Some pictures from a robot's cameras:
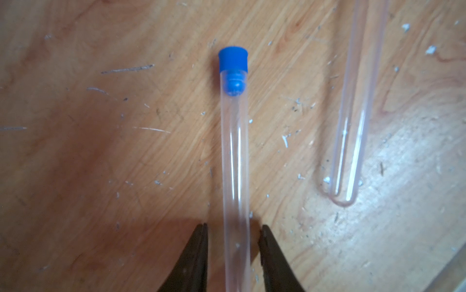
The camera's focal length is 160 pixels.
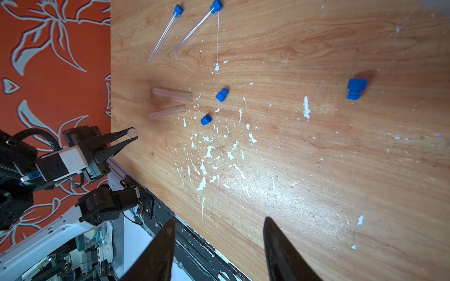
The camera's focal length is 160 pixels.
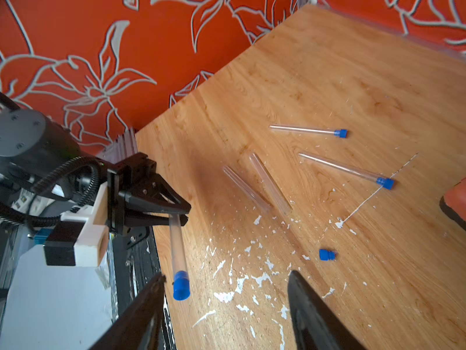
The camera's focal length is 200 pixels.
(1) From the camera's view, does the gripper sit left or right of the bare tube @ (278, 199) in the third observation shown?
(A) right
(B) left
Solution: (B) left
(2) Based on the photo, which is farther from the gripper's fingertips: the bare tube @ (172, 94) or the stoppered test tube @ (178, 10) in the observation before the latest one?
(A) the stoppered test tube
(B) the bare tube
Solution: (A) the stoppered test tube
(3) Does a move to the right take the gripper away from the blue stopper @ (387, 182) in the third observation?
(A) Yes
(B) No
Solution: (B) No
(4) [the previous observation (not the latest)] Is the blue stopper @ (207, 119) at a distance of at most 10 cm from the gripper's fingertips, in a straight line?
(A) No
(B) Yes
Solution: (A) No
